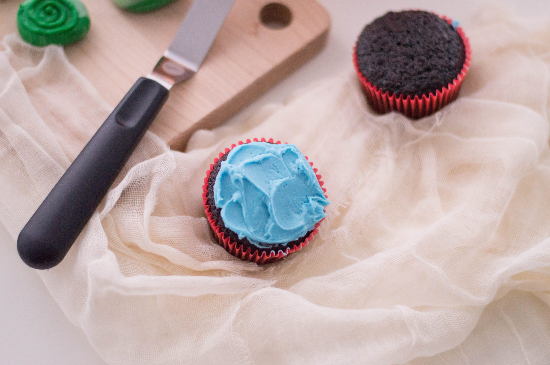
<question>how about the black spatula handle, is it farther than 90 cm from the camera
Return a boolean.</question>
<answer>False</answer>
<question>Guess how far the blue frosted cupcake located at 263,200 is from the lens. A rough figure will do.</question>
<answer>About 39 cm.</answer>
<question>Depth reading at the unfrosted chocolate cupcake located at 411,62? A rough figure will do.</question>
<answer>About 45 cm.</answer>
<question>Guess how far the point at 549,256 is from the lens. A rough figure will do.</question>
<answer>About 40 cm.</answer>
<question>what is distance between the blue frosted cupcake located at 263,200 and the black spatula handle located at 89,178
A rough figure will do.</question>
<answer>About 9 cm.</answer>
<question>Using depth, how far is the unfrosted chocolate cupcake located at 411,62 from the point at 482,40? A rough figure will do.</question>
<answer>About 6 cm.</answer>
<question>Where along the depth axis is the point at 311,271, counting from the camera? A rough figure will do.</question>
<answer>About 42 cm.</answer>
